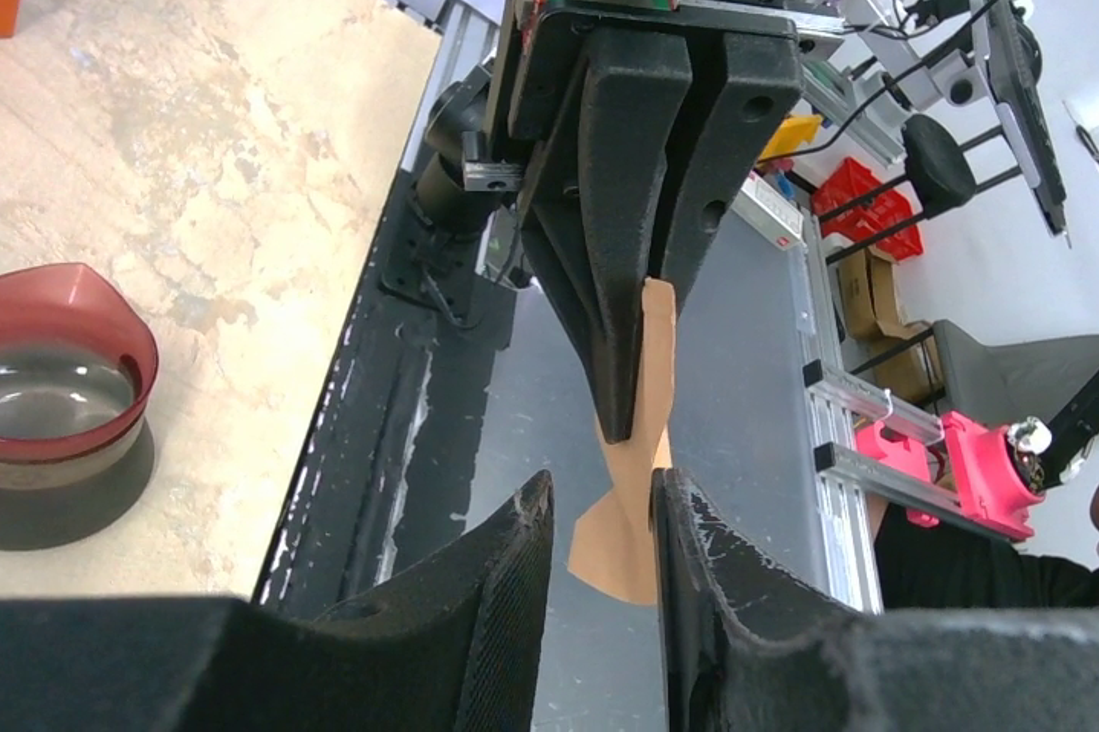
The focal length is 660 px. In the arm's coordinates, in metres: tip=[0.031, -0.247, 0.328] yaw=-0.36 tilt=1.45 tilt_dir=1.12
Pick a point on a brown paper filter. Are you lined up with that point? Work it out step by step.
Brown paper filter: pixel (610, 549)
Going straight down, the gripper lands at: (288, 674)
Gap right in the image ≈ 0.040 m
Gap up in the image ≈ 0.009 m
Image right, in the arm's axes = (cos(yaw), sin(yaw)) = (cos(-0.36), sin(-0.36)) = (0.936, -0.352)
Image up, in the arm's axes = (-sin(yaw), cos(yaw)) = (0.352, 0.936)
Move = gap right · image right + gap up · image up = 0.040 · (0.936, -0.352) + 0.009 · (0.352, 0.936) = (0.041, -0.006) m
Goal = tip + move = (0.031, -0.247) + (0.041, -0.006) = (0.072, -0.253) m
Length of the move = √(0.041² + (-0.006)²) = 0.041 m
Lined up (within 0.02 m)? 0.041 ≥ 0.02, so no
